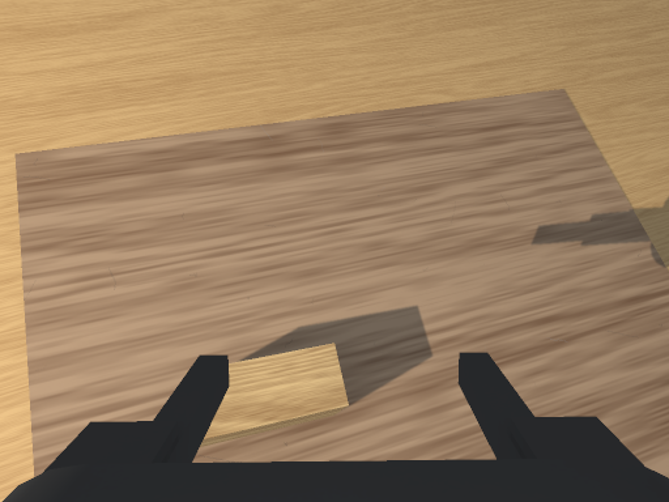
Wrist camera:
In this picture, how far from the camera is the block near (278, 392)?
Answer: 0.246m
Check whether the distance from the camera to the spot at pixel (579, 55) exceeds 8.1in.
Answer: yes
